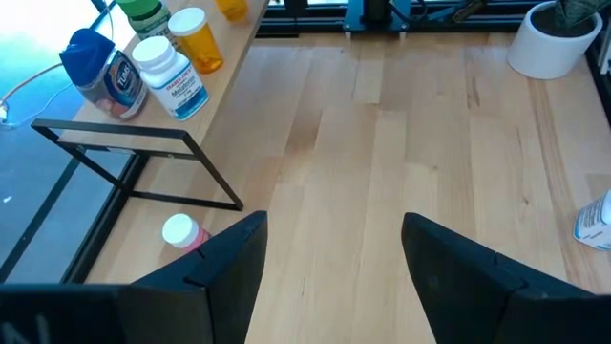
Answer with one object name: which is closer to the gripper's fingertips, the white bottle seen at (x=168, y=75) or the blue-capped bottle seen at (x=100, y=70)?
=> the white bottle
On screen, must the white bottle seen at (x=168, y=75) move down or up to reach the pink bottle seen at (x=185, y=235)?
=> down
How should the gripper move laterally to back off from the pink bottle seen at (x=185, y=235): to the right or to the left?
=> right
